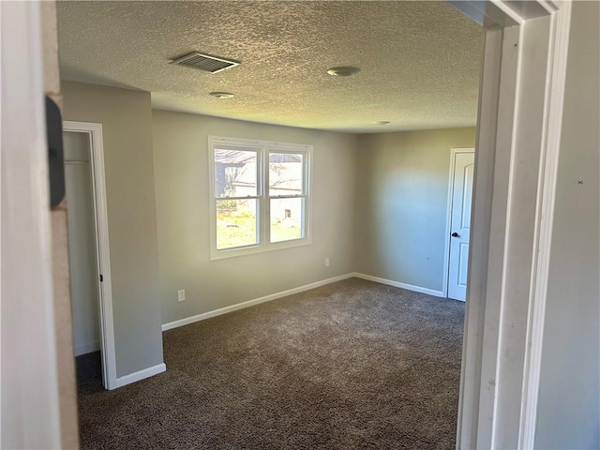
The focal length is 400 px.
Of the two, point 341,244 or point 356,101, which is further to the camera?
point 341,244

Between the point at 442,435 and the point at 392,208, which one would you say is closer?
the point at 442,435

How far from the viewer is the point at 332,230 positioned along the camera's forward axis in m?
6.24

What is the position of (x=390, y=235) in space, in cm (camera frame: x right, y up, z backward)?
(139, -17, -617)

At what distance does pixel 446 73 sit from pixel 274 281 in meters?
3.71

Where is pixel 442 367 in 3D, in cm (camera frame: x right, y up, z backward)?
(129, -129, -363)

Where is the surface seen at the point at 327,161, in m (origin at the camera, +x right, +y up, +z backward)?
(0.41, 0.95, -5.99)

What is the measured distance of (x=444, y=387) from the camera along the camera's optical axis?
3.27 meters

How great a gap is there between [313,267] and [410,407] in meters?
3.18

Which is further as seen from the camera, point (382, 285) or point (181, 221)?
point (382, 285)

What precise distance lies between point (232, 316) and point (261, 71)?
126 inches

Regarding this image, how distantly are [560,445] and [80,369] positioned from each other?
12.2 ft

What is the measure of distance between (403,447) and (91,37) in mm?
2881

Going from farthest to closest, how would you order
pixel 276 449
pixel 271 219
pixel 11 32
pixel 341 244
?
pixel 341 244
pixel 271 219
pixel 276 449
pixel 11 32

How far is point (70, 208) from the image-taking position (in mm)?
3676

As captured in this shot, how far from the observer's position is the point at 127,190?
3104 mm

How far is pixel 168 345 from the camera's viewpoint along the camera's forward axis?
4.00 meters

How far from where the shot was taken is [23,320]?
0.40m

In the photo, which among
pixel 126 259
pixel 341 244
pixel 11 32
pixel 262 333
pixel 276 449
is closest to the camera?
pixel 11 32

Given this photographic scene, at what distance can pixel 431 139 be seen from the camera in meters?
5.54

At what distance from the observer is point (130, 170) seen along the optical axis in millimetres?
3104

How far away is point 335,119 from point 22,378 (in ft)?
14.3

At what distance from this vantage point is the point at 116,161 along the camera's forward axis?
3.03 m
